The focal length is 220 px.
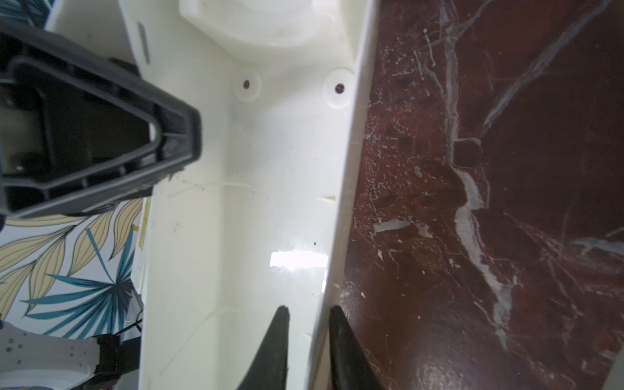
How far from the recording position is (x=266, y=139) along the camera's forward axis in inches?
5.39

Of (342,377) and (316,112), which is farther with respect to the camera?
(316,112)

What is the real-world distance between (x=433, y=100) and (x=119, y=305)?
1.01m

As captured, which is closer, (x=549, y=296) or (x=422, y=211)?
(x=549, y=296)

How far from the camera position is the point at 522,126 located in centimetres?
14.7

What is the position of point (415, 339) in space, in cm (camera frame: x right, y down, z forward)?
(8.7, 11.0, 17.6)

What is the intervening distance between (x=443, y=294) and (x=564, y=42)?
17.4 centimetres

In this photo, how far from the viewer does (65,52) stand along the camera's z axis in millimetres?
71

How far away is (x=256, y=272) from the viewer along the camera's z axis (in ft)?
0.50

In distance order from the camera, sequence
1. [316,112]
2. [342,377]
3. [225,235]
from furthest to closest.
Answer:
[225,235]
[316,112]
[342,377]

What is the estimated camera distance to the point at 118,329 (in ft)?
2.45

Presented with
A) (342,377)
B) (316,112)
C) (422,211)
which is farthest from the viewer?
(422,211)

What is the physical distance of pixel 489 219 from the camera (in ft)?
0.50

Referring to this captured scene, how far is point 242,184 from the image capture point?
0.15 m

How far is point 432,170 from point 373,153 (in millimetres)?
56

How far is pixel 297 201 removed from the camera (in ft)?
0.46

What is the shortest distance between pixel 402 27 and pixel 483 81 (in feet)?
0.31

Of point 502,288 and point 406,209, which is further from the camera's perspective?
point 406,209

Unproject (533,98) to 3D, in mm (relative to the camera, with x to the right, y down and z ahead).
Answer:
(151, -58, 145)

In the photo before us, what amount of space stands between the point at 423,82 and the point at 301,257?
0.17 m

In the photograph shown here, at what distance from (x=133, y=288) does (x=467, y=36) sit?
1011 millimetres

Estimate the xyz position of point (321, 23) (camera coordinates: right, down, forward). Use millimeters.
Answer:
(6, -68, 95)

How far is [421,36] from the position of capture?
0.651 ft
